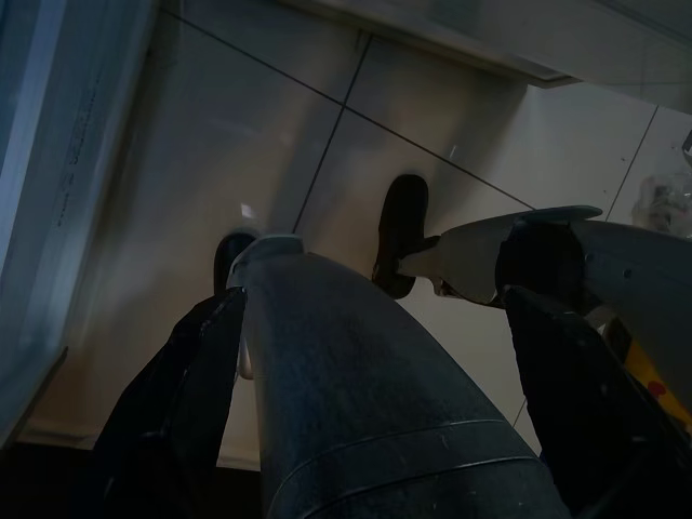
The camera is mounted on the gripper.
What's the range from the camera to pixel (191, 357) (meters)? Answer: Around 0.080 meters.
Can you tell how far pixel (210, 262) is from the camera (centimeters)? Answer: It's about 59.6 centimeters away.
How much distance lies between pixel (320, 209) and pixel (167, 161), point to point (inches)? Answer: It comes to 8.2 inches.
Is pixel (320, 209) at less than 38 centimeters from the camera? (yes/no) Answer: No
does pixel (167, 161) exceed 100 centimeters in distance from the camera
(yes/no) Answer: No
